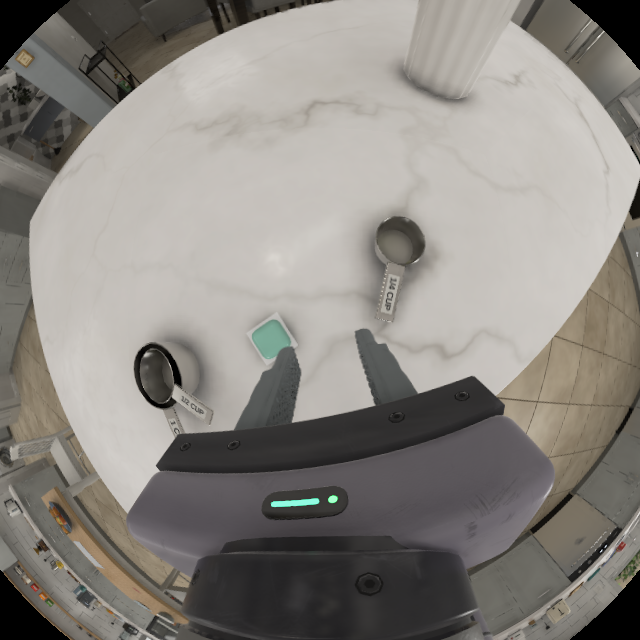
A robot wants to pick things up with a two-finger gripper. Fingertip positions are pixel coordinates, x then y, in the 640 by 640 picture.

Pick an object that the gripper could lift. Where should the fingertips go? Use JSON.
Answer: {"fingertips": [[369, 259], [421, 267]]}

